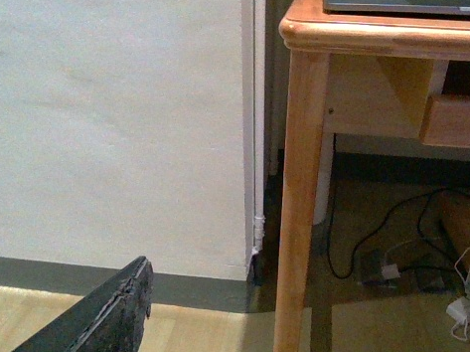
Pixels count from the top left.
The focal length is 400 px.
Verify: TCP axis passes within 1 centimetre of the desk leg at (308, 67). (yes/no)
no
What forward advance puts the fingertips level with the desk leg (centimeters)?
30.8 centimetres
